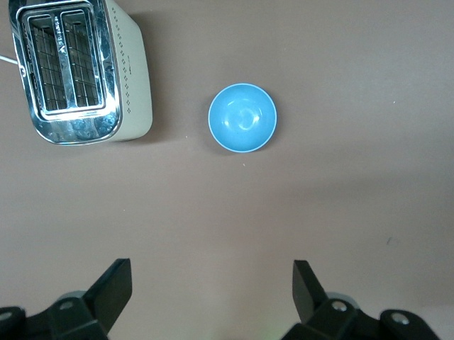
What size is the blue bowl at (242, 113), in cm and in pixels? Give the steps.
Real span ~ 13.5 cm
Opposite edges: (242, 83), (242, 151)
Apparent span = 151 - 83 = 68 px
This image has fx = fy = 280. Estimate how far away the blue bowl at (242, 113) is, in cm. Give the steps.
Distance = focal length * real span / apparent span = 280 * 13.5 / 68 = 55.6 cm
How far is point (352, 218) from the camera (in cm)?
61.4
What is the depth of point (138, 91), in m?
0.51
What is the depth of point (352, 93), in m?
0.57
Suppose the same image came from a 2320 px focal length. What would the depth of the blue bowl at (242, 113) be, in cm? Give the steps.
Distance = focal length * real span / apparent span = 2320 * 13.5 / 68 = 460.6 cm
